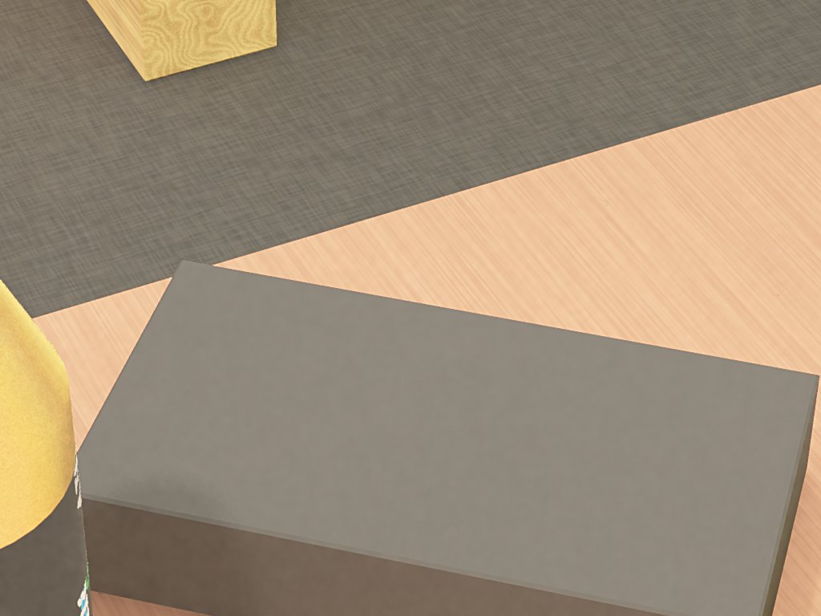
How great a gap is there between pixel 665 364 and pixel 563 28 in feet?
4.919

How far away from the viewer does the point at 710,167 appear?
0.752 metres

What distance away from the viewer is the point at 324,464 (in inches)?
24.09

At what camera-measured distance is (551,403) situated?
628 millimetres

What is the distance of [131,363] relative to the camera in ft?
2.094

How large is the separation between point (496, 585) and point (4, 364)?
147mm

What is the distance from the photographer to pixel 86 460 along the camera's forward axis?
0.612m

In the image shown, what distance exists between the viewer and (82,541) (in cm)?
52.4

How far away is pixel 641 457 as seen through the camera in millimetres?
614

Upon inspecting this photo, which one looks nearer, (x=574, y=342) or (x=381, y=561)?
(x=381, y=561)

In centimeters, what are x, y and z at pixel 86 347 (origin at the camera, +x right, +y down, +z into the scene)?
(-8.3, 1.0, 69.1)

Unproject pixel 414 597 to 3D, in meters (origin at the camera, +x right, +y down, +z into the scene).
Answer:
(0.001, 0.064, 0.595)

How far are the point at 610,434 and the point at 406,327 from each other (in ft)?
0.198

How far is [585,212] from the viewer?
0.735 m

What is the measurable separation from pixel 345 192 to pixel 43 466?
1466 millimetres

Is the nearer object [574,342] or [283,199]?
[574,342]
